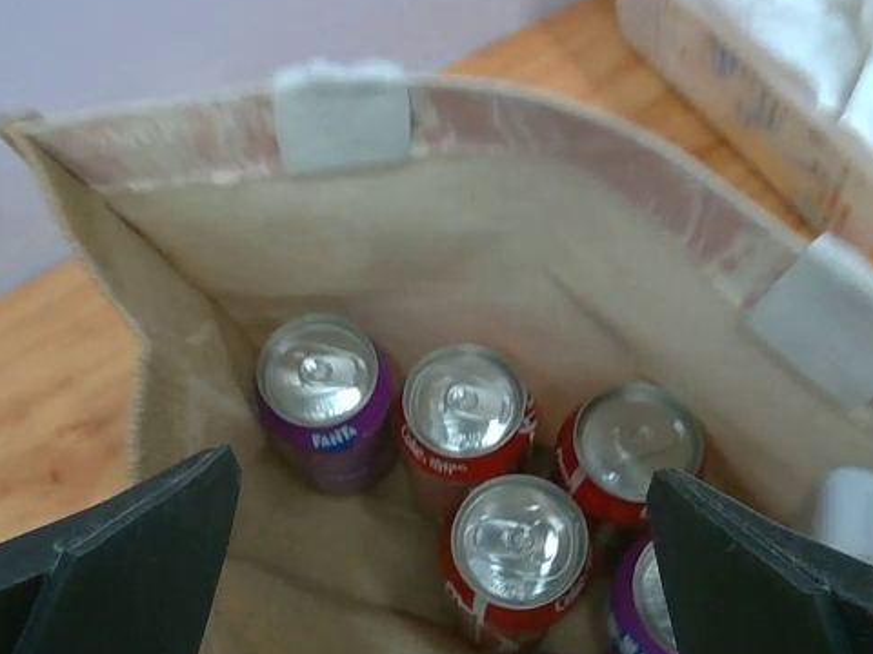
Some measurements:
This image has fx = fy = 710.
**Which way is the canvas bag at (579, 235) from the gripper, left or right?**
right

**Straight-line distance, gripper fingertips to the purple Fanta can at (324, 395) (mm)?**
158

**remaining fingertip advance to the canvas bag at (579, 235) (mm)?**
113

